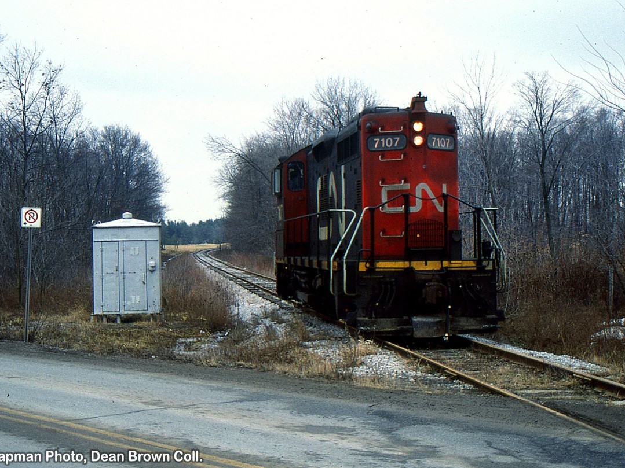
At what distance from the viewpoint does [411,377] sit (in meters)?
8.61

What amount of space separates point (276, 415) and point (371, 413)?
0.97 m

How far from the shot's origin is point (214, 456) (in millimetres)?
5032

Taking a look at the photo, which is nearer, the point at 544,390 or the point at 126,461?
the point at 126,461

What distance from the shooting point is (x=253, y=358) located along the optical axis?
9948 mm

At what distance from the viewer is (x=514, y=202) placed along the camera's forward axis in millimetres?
35821

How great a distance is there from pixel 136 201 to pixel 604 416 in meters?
51.1

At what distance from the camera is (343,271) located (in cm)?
1084

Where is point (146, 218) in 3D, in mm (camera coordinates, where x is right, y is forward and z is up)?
(-15186, 58234, 1376)

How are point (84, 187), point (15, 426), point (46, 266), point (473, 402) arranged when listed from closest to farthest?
point (15, 426) < point (473, 402) < point (46, 266) < point (84, 187)

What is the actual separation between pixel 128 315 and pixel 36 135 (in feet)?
35.8

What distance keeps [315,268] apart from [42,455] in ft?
31.0

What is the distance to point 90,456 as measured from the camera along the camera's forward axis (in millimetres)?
4996

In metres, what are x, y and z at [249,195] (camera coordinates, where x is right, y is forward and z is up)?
(-4.93, 50.39, 3.01)

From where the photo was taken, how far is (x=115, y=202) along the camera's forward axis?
151 feet

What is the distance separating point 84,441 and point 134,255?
9.91 meters

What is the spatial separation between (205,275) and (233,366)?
1989 centimetres

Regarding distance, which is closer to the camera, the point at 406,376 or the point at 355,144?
the point at 406,376

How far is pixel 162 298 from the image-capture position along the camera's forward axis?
51.1 feet

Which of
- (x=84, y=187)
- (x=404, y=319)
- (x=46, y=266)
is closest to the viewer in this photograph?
(x=404, y=319)

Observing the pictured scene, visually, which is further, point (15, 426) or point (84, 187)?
point (84, 187)

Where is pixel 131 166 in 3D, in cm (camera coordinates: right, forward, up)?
(-1653, 5830, 620)

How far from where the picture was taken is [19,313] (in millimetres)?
17429
